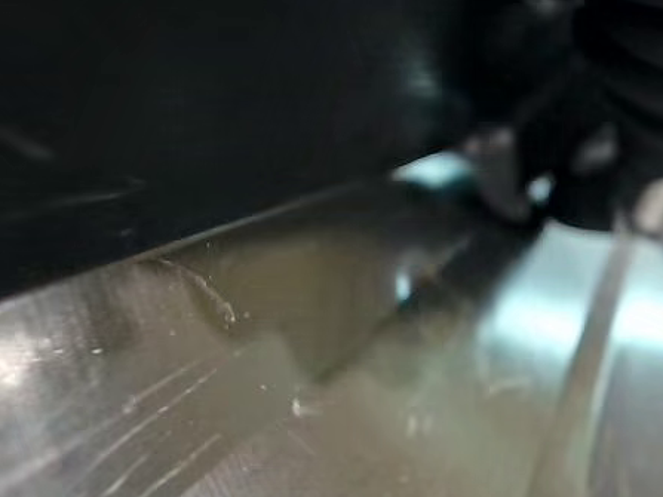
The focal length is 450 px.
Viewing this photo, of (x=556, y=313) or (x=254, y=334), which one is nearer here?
(x=254, y=334)

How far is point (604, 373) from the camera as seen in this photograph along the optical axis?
0.279 ft

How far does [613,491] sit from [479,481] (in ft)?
0.083

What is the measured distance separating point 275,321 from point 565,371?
0.186 ft

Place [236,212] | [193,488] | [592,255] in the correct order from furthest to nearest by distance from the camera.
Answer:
[592,255]
[236,212]
[193,488]

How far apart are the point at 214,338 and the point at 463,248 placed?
5.6 centimetres

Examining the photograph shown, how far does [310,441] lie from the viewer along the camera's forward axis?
2.31 inches

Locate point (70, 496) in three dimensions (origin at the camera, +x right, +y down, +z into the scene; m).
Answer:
(-0.026, 0.025, 0.047)

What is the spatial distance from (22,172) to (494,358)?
74 millimetres

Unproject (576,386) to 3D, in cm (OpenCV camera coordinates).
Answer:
(4.6, 2.6, 8.1)

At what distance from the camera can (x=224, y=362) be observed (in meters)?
0.061

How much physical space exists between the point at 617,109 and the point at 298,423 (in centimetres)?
6.7

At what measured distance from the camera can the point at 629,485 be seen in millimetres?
71

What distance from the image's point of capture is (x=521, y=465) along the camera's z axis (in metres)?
0.067

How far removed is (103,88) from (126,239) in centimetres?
2.0

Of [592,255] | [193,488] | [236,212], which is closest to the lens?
[193,488]

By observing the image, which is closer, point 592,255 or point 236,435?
point 236,435

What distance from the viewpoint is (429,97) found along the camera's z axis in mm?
85

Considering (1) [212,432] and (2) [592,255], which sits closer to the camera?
(1) [212,432]

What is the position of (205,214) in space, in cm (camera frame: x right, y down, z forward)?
(-1.9, -0.5, 7.0)

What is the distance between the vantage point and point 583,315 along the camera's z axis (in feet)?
0.310

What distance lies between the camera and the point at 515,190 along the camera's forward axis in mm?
105

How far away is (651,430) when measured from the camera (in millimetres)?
80
